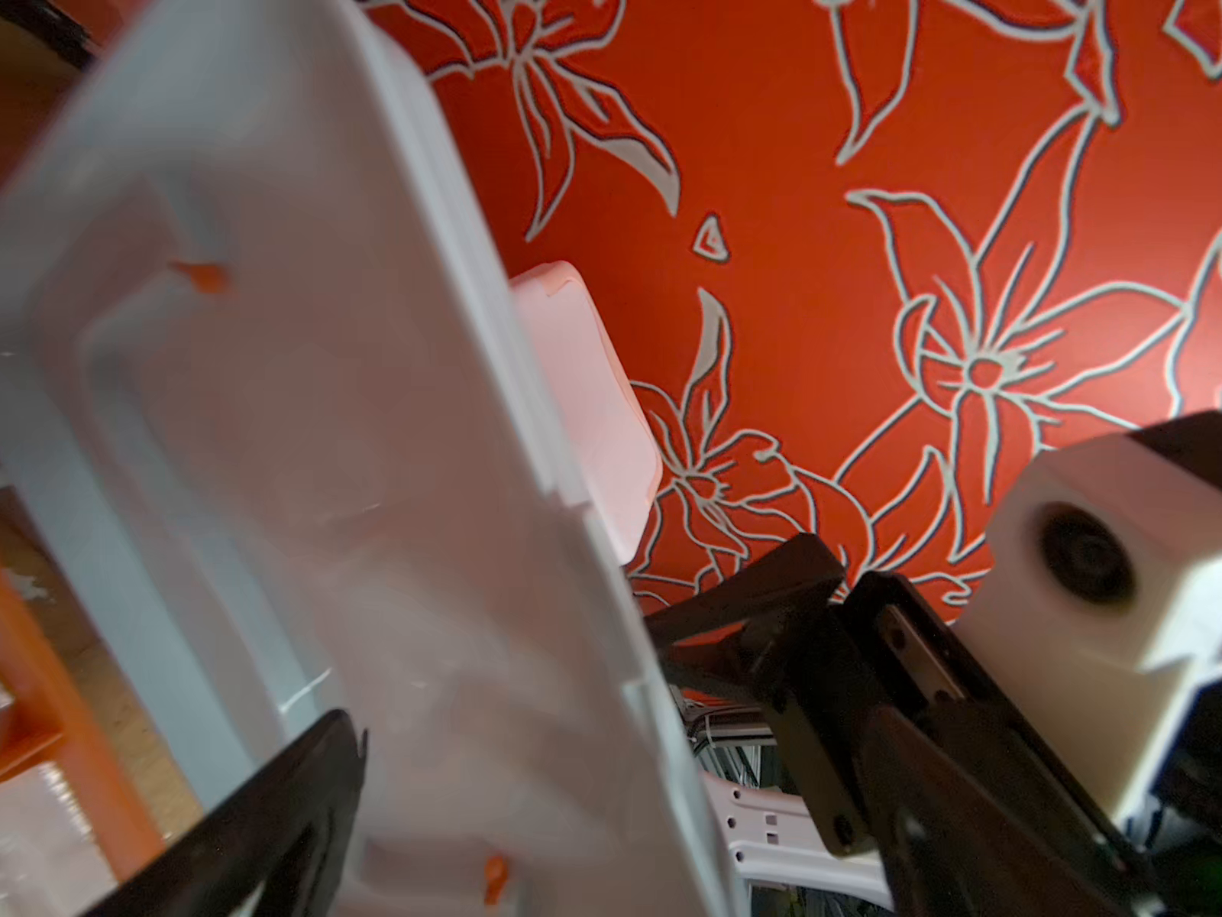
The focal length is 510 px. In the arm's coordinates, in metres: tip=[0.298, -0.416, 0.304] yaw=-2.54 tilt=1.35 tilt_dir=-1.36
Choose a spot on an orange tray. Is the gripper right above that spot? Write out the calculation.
Orange tray: at (114, 810)
Where the gripper would land: (184, 789)
Gap right in the picture ≈ -0.015 m
Gap up in the picture ≈ -0.006 m
Picture right, in the arm's axes = (cos(yaw), sin(yaw)) = (cos(-2.54), sin(-2.54)) = (-0.824, -0.566)
Picture up, in the arm's axes = (-sin(yaw), cos(yaw)) = (0.566, -0.824)
Move = gap right · picture right + gap up · picture up = -0.015 · (-0.824, -0.566) + (-0.006) · (0.566, -0.824) = (0.009, 0.013) m
New position = tip + move = (0.298, -0.416) + (0.009, 0.013) = (0.307, -0.403) m
Length of the move = √(0.009² + 0.013²) = 0.016 m
Lined up (within 0.02 m)? 0.016 < 0.02, so yes
